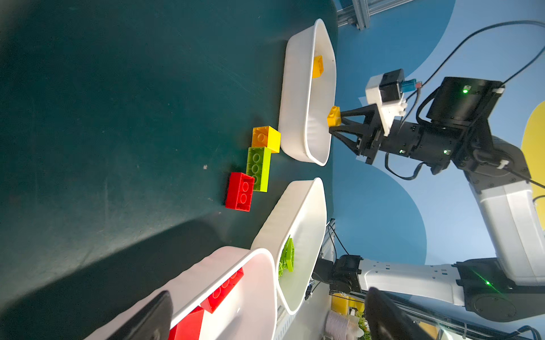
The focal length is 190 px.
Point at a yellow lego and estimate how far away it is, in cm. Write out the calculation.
Pixel: (265, 137)
Opposite edges: (252, 137), (280, 140)
Apparent span = sqrt((280 - 252)**2 + (140 - 137)**2) = 28 px
Actual span ~ 4.5 cm
Depth = focal length * actual span / apparent span = 190 * 4.5 / 28 = 30.5 cm
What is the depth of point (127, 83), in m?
0.160
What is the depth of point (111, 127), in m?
0.154
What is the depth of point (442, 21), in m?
0.578
